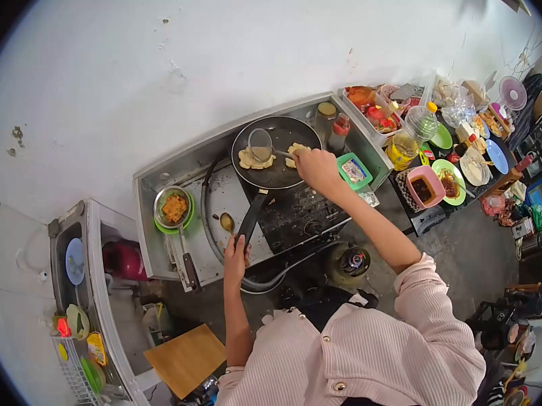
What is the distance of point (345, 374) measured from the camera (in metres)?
0.149

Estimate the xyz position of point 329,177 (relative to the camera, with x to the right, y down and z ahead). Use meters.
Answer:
(0.103, -0.045, 0.358)

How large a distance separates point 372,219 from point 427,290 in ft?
0.507

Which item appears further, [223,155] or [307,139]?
[223,155]

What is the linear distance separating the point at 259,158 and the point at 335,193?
0.992ft

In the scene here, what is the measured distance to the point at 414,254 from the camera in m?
0.286

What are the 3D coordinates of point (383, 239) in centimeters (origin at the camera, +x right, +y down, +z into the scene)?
(18.9, 6.1, 31.0)

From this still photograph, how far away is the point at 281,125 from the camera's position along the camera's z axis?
2.043 feet

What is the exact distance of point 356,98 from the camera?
2.103 ft

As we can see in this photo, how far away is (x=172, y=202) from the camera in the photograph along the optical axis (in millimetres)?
704

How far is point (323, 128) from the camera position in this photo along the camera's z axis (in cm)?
72.5

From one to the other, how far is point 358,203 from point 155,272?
54.5cm

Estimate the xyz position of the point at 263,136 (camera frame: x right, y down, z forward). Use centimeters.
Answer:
(-2.2, -18.1, 54.8)

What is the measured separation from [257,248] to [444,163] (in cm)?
79.5

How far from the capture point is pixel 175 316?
3.780 feet

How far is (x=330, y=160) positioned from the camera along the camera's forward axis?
36.8 centimetres

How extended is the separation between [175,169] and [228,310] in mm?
598

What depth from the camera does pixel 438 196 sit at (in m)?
0.557

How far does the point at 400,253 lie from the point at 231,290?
0.323 m
